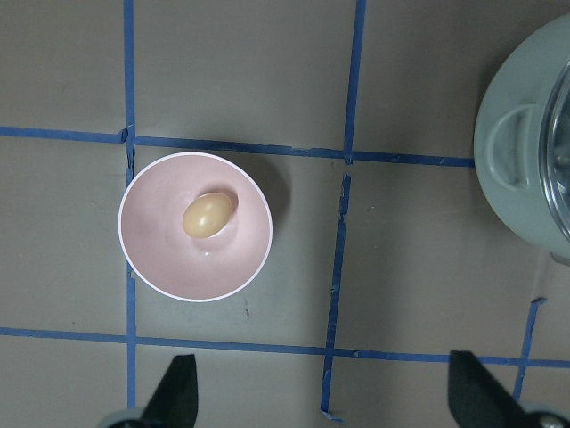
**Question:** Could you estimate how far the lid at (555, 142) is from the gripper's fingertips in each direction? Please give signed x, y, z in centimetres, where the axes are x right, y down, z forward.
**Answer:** (20.1, -11.6, 16.7)

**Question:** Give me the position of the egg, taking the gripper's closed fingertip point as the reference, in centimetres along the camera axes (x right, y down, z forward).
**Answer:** (-9.5, -5.7, 26.5)

